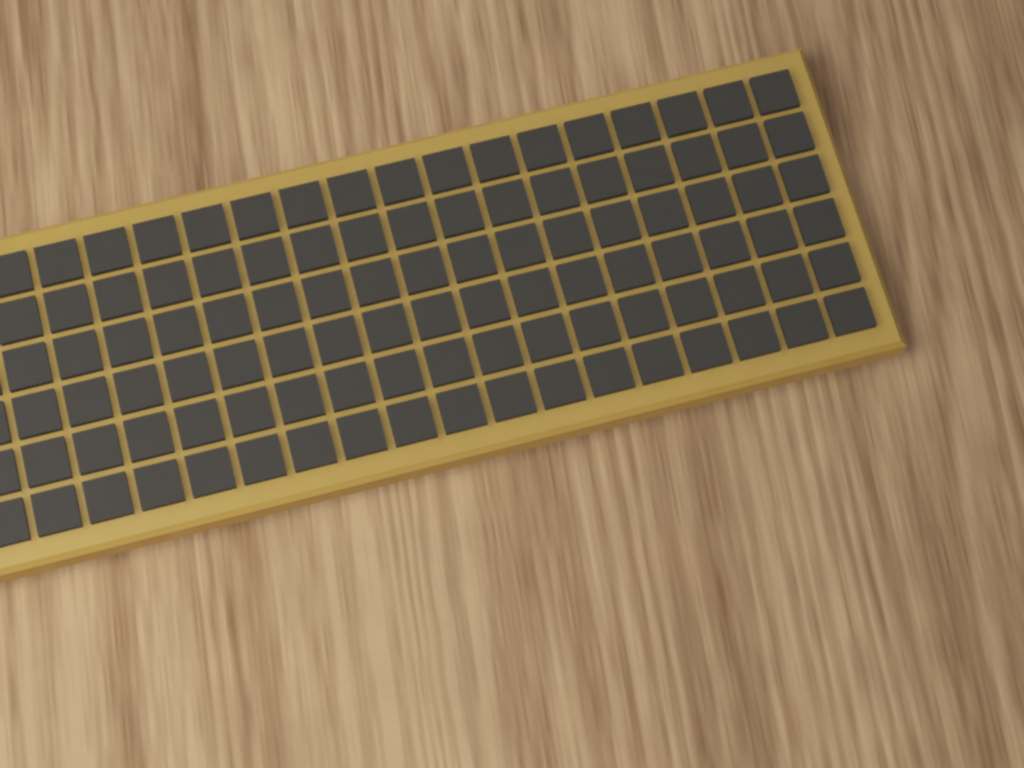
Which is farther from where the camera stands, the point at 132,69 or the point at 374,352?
the point at 132,69

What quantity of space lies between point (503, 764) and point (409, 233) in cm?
20.2

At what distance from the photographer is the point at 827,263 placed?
72.4 cm

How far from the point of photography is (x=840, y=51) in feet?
2.531

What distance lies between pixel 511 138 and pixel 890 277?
0.157 meters

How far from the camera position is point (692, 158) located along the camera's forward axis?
0.737 m

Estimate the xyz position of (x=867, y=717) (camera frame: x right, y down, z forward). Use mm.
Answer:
(129, 121, 688)

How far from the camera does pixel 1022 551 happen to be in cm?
70.8

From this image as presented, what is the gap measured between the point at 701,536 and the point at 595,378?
0.232 ft

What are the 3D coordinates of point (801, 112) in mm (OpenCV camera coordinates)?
(113, -106, 744)

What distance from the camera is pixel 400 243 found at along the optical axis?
72.4cm

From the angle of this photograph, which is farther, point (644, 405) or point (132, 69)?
point (132, 69)

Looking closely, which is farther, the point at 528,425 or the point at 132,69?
the point at 132,69

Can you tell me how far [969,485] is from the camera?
0.716m

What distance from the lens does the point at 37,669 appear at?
2.257 ft

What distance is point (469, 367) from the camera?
2.326 ft

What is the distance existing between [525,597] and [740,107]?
8.26 inches
